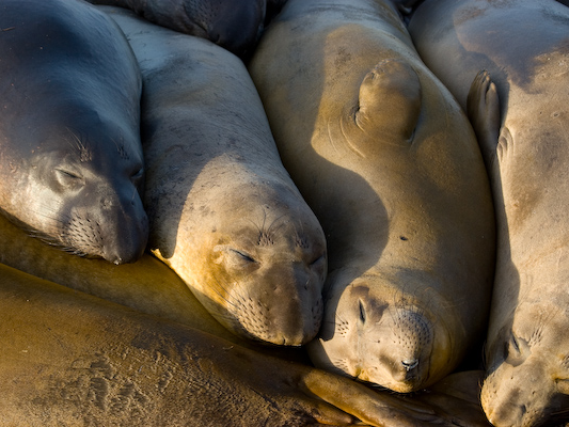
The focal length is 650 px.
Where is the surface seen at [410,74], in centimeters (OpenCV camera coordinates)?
(70, -78, 363)

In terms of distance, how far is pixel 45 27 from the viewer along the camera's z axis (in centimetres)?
309

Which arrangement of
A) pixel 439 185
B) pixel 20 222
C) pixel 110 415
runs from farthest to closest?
pixel 439 185 > pixel 20 222 > pixel 110 415

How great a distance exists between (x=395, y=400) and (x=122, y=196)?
1428 mm

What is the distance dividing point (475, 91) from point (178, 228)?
2.01 metres

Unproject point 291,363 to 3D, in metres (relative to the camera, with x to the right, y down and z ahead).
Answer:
(0.03, 0.65, 2.86)

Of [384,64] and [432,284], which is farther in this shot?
[384,64]

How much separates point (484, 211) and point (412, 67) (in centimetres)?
101

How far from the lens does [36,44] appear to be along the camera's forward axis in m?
3.02

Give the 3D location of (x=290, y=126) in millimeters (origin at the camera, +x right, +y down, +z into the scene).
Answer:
(38, -508, 3818)

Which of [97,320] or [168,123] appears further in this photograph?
[168,123]

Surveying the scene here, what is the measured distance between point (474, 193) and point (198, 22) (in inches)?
84.9

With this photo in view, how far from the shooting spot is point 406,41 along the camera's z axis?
4.67 meters

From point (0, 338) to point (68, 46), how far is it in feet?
4.62

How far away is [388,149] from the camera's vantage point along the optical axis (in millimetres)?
3441

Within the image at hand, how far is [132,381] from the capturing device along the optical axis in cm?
250

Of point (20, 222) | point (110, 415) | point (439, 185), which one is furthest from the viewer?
point (439, 185)

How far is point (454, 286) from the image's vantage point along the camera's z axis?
120 inches

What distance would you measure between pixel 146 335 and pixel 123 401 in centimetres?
31

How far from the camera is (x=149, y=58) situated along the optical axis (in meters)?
4.00

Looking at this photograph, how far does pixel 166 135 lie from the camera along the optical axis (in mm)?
3328

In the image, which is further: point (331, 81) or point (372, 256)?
point (331, 81)

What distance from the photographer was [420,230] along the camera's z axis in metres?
3.18
